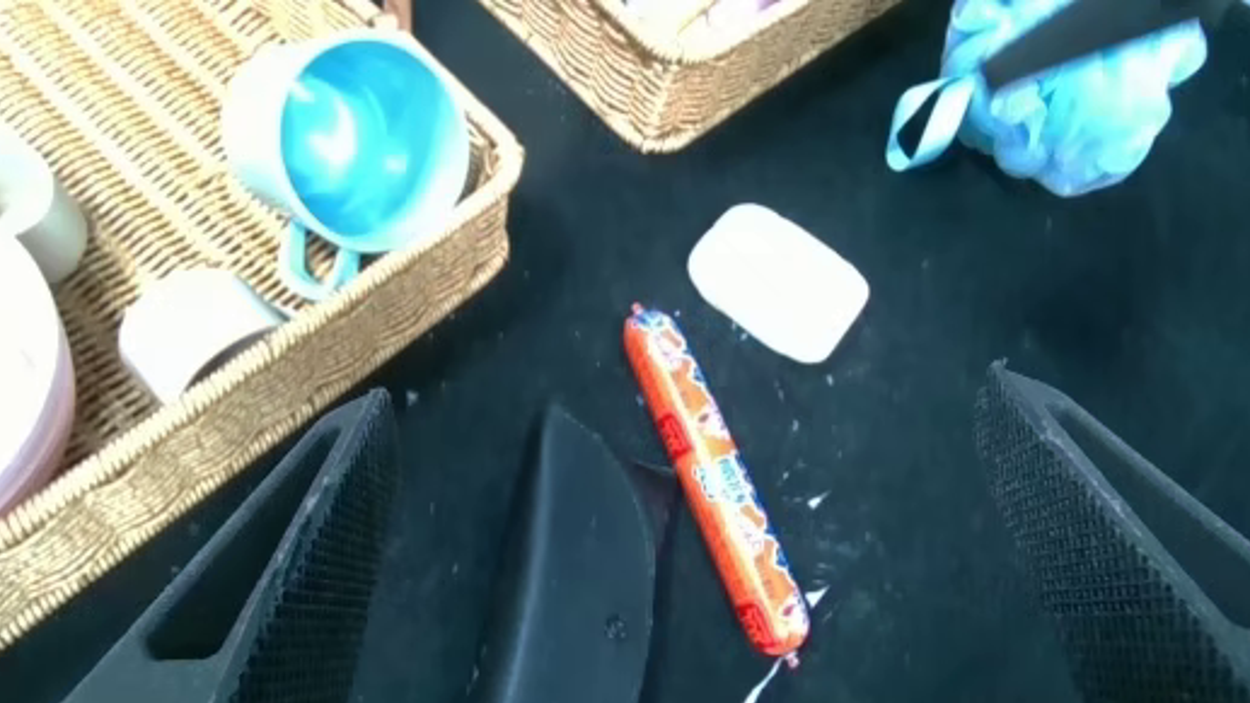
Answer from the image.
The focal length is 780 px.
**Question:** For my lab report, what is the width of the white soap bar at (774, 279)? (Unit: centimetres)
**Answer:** roughly 8.8 cm

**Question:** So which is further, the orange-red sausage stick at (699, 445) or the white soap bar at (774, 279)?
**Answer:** the white soap bar

